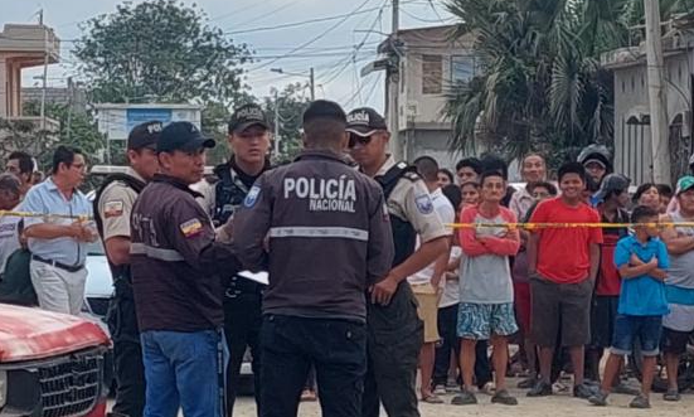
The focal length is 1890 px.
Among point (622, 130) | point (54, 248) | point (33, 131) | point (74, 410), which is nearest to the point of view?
point (74, 410)

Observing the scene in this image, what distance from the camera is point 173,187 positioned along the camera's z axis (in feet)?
28.8

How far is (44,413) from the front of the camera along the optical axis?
7.69 m

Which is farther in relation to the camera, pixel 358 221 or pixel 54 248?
pixel 54 248

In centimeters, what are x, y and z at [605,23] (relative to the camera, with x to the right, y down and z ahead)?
(516, -370, 3848)

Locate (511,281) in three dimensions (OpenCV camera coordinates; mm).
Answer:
(1345, 598, 15544)

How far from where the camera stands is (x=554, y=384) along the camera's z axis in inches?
639

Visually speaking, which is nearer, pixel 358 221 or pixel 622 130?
pixel 358 221

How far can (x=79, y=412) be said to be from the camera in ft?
26.4

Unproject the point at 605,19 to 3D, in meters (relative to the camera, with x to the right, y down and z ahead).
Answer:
(5.17, -3.79, 38.57)

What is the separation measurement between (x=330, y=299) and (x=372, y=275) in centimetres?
35

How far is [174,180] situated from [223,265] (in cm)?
52

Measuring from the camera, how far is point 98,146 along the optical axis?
66.8m

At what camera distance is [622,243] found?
15.2m

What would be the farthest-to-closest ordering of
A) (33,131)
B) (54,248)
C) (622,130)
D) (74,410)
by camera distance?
(33,131)
(622,130)
(54,248)
(74,410)

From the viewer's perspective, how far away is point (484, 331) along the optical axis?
600 inches

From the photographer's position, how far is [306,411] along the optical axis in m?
14.6

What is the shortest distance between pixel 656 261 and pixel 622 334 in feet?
2.13

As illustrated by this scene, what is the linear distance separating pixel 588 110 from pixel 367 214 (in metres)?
30.4

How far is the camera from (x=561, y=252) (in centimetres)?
1520

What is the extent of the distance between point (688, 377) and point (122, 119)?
181 feet

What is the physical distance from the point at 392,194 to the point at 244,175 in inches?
29.2

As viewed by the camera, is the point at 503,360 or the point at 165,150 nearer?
the point at 165,150
